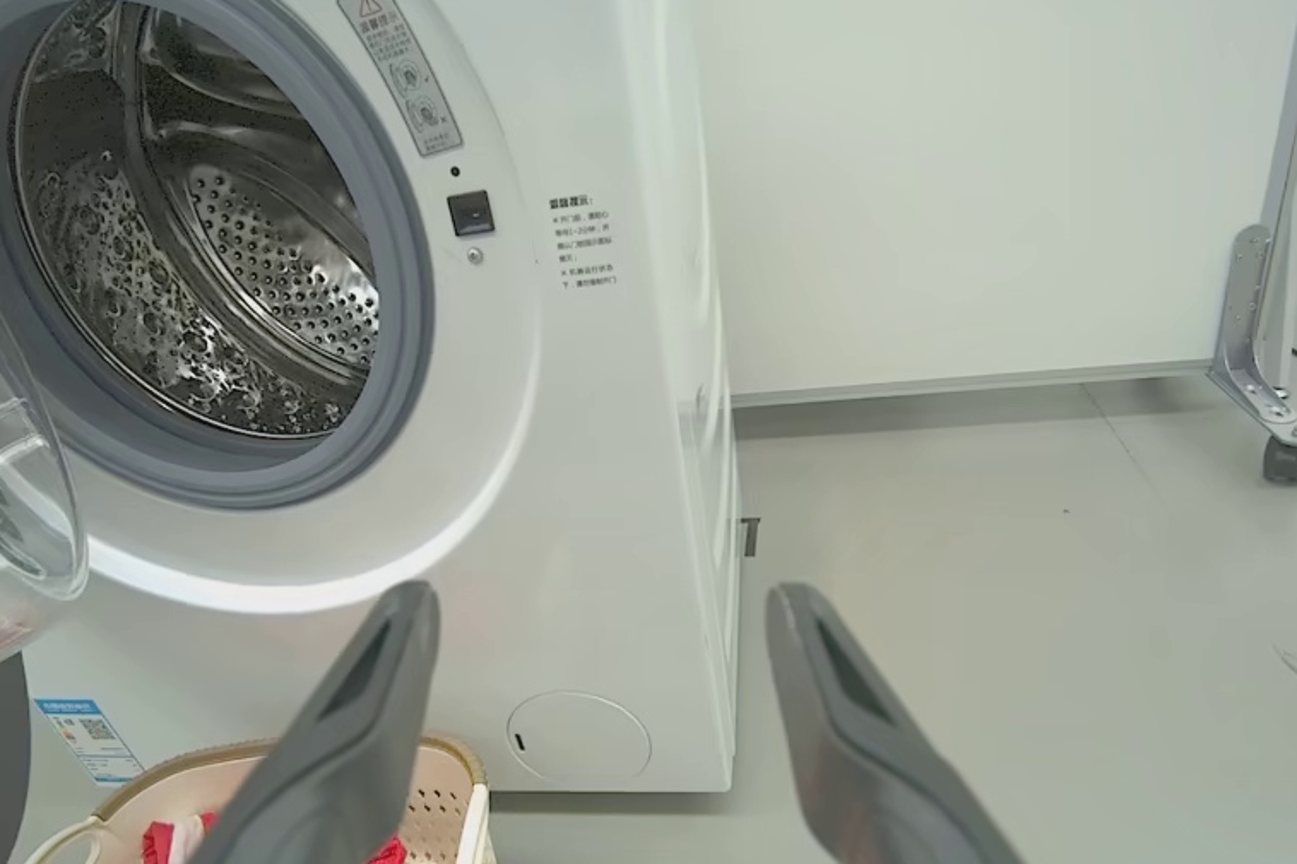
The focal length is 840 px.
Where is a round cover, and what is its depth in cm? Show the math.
Location: (579, 736)
Edge pixels: (512, 737), (649, 737)
Size in the image = 649 - 512 = 137 px
Physical size ≈ 9.5 cm
Depth = focal length * physical size / size in the image = 840 * 9.5 / 137 = 58.2 cm
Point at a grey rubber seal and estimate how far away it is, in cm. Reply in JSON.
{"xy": [397, 260], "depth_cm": 41.9}
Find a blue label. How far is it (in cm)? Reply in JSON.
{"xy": [79, 739], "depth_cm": 69.1}
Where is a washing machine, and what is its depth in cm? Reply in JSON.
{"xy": [606, 481], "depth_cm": 45.8}
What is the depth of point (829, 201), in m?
0.854
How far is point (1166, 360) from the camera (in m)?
0.882
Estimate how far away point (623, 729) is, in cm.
55.8
